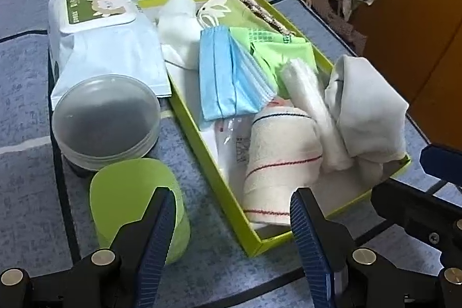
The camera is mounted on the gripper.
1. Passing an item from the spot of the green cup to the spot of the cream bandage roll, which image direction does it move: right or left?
right
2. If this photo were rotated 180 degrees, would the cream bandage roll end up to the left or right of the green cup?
left
